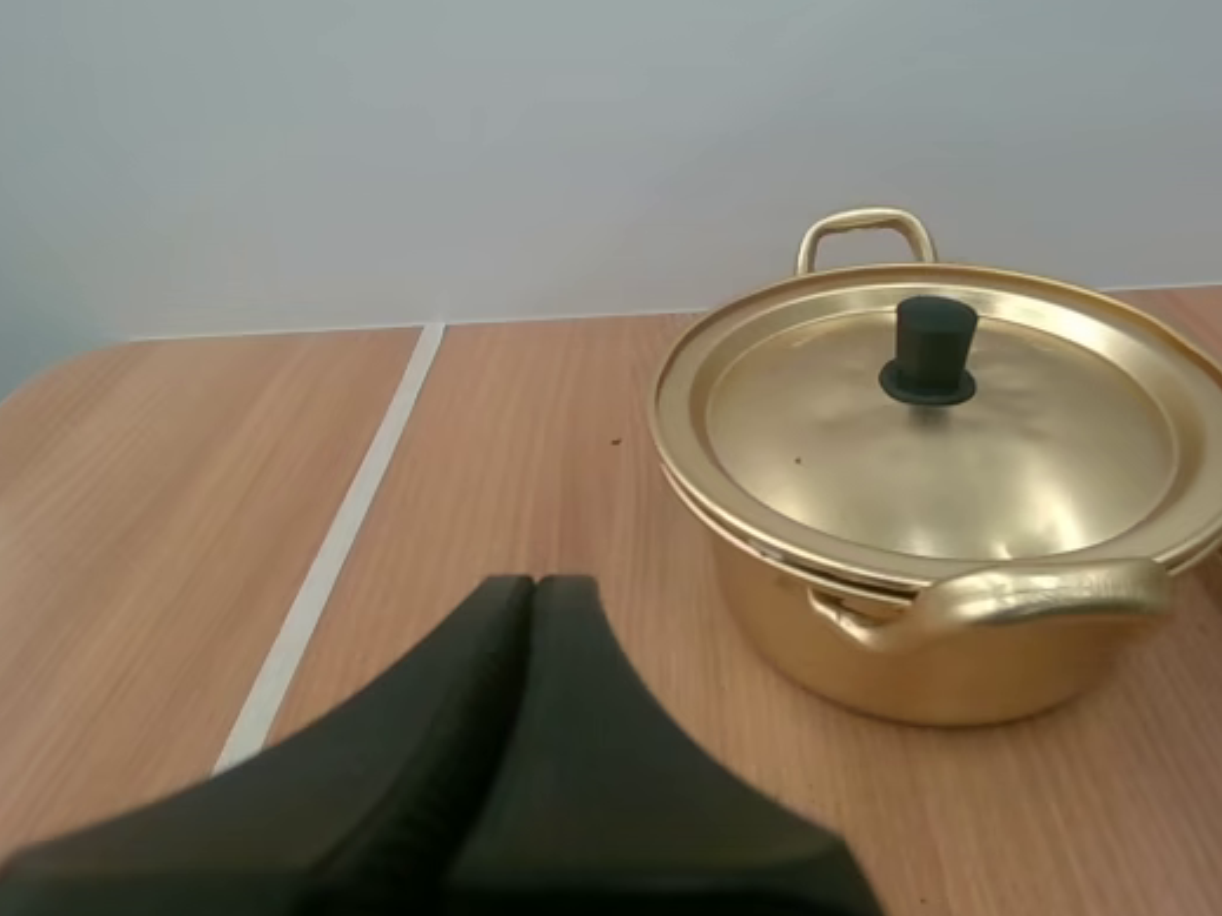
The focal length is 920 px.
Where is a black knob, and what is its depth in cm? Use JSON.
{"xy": [928, 347], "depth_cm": 25.5}
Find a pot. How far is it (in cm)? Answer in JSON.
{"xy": [954, 622], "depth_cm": 18.3}
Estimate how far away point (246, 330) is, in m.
0.514
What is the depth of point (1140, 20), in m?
0.402
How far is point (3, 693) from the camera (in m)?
0.297
